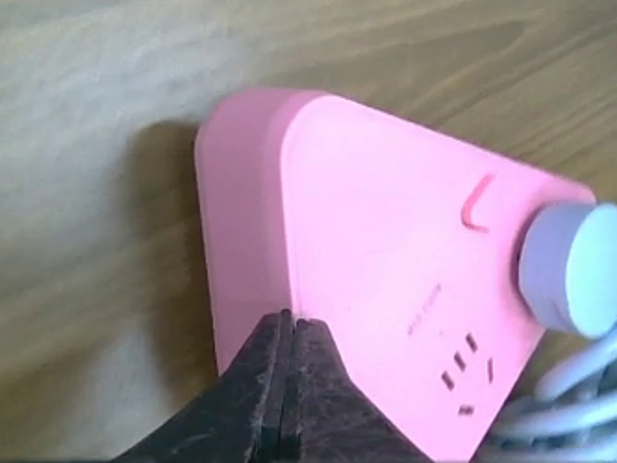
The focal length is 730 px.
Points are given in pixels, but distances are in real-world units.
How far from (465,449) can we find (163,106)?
12.0 centimetres

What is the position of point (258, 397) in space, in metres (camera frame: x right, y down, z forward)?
(-0.007, 0.023, 0.098)

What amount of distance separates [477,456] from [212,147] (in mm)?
134

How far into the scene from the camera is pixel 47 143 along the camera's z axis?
16.5cm

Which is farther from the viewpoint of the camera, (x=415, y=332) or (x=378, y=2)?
(x=378, y=2)

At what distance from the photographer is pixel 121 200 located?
17.5 cm

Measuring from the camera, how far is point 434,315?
0.580 ft

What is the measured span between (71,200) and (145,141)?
0.023m

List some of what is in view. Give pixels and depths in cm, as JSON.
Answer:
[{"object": "pale round plug", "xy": [577, 269], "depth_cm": 18.5}]

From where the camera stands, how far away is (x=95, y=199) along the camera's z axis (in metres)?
0.171

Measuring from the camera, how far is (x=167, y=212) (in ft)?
0.594

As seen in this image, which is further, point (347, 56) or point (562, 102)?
point (562, 102)

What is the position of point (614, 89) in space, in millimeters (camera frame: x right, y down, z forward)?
(122, -56, 286)

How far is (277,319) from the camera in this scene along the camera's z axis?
14.0cm

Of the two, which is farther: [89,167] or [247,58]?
[247,58]

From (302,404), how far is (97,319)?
0.298ft

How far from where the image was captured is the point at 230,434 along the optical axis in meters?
0.085

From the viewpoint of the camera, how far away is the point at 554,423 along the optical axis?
0.207 metres
